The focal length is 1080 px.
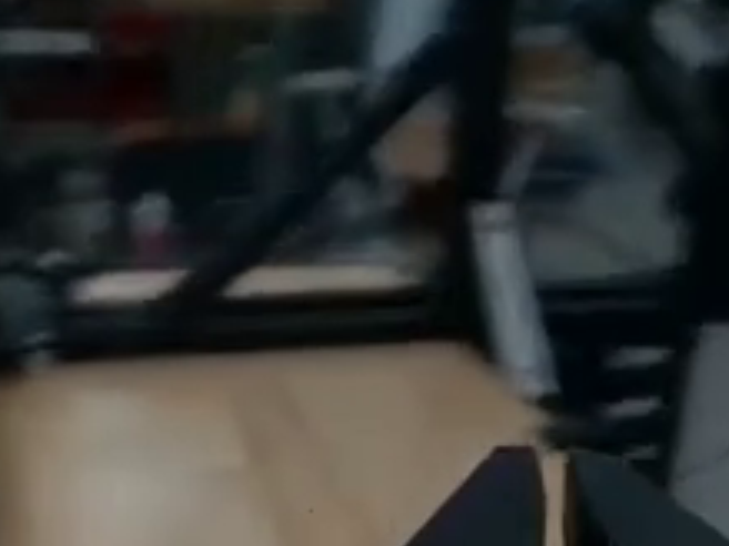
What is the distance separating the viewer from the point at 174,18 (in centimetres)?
227.2

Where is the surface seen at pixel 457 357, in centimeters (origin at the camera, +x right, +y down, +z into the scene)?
(7.0, 6.3, 78.7)

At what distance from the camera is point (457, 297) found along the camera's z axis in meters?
0.81

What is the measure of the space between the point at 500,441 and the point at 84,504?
0.25 m

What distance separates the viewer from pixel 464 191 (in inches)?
30.83

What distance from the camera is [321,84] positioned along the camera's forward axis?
2.42 meters

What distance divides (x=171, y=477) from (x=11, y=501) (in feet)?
0.27

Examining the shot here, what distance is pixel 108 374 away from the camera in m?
0.73

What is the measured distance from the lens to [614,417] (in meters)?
0.88

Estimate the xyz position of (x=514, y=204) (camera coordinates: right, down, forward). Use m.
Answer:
(0.113, -0.050, 0.797)

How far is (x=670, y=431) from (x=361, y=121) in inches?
15.07

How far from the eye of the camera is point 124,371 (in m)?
0.73

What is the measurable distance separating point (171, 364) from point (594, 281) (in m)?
0.36

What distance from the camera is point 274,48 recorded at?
91.50 inches

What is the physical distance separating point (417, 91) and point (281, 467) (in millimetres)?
291

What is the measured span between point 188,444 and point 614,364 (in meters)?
0.38

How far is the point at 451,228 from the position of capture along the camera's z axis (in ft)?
2.63

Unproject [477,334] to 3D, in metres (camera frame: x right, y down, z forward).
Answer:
(0.087, 0.046, 0.805)
